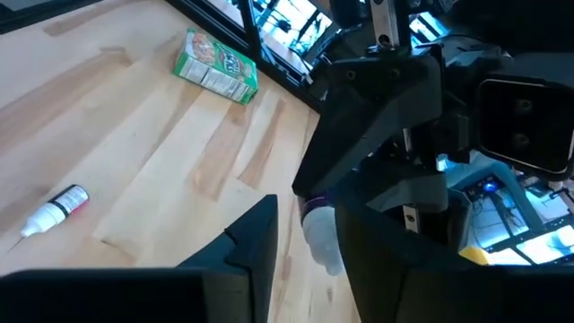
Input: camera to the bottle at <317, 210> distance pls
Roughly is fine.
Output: I'd say 12 centimeters.
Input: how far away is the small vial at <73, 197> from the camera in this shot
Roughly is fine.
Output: The small vial at <73, 197> sits about 23 centimeters away.
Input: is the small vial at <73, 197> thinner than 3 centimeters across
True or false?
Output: True
